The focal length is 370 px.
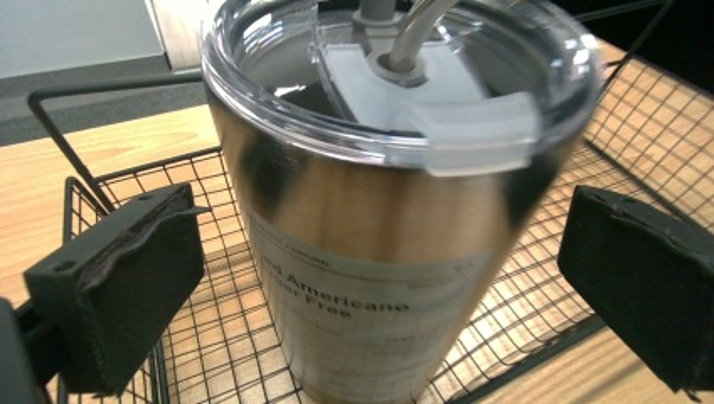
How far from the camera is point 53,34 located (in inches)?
52.55

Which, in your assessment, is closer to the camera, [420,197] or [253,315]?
[420,197]

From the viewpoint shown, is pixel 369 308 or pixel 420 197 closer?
pixel 420 197

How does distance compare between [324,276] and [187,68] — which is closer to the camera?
[324,276]

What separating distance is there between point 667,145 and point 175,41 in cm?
193.9

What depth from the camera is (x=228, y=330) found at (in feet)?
0.654

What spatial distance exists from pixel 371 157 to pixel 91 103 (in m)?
1.691

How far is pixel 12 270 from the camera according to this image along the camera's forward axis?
218 mm

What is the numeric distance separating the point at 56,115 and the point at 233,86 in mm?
1663

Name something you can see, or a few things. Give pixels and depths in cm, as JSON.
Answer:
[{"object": "tumbler", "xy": [379, 278], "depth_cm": 7.8}, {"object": "basket", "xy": [541, 278], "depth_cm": 22.9}]

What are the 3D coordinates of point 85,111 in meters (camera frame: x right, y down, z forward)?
(-1.003, -0.334, 1.335)

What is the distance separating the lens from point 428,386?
7.04 inches

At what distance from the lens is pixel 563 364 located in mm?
197

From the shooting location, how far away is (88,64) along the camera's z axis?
1456 millimetres

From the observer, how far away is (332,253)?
0.075 meters

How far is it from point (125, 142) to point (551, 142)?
0.327m

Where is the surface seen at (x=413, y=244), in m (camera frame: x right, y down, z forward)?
(0.011, 0.008, 0.070)

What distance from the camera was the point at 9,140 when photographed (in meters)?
1.203
